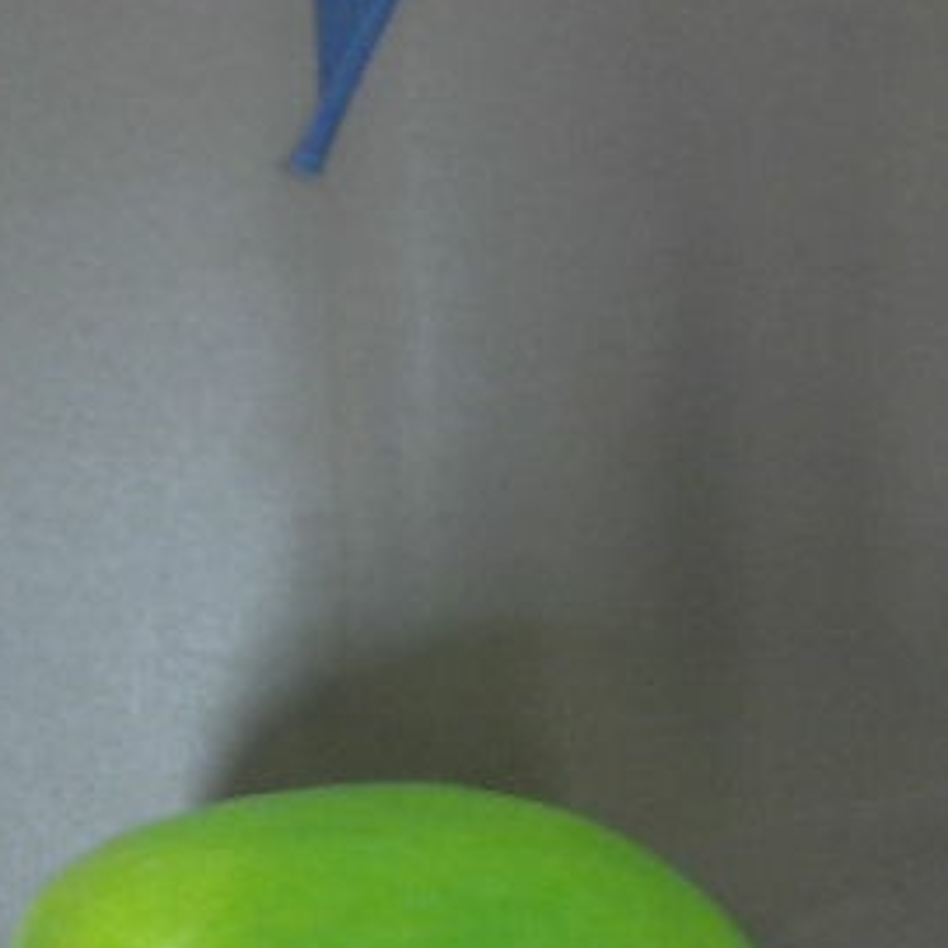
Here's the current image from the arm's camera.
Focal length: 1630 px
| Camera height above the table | 0.167m |
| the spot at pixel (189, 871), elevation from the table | 0.033m |
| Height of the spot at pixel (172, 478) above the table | 0.000m |
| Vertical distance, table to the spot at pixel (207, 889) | 0.036m |
